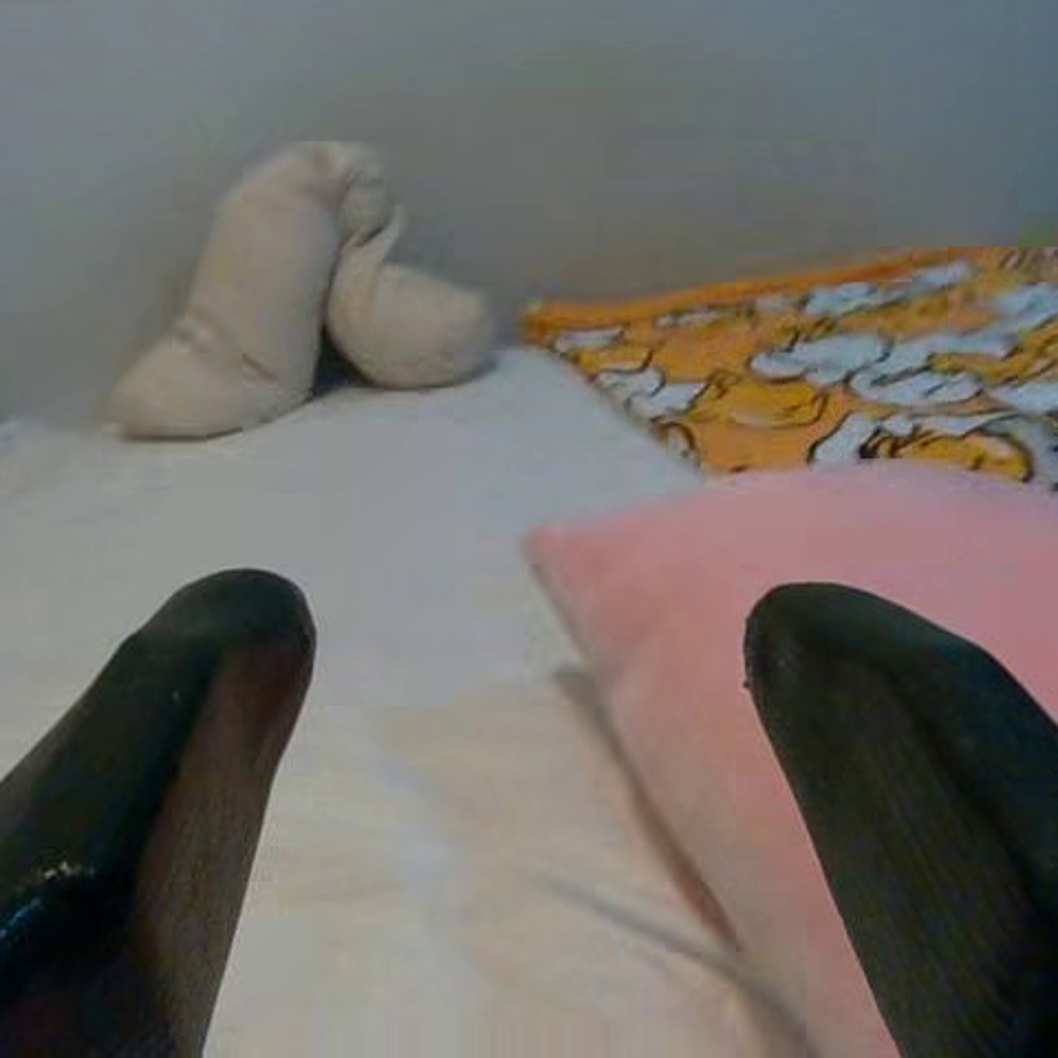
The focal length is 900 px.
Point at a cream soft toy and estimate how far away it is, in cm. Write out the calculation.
Location: (278, 285)
Edge pixels: (257, 165), (308, 398)
Span in pixels = sqrt((308 - 257)**2 + (398 - 165)**2) = 239 px
Actual span ~ 27.7 cm
Depth = focal length * actual span / span in pixels = 900 * 27.7 / 239 = 104.3 cm
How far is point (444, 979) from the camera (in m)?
0.33
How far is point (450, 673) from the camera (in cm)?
51.7
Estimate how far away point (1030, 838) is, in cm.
6.0
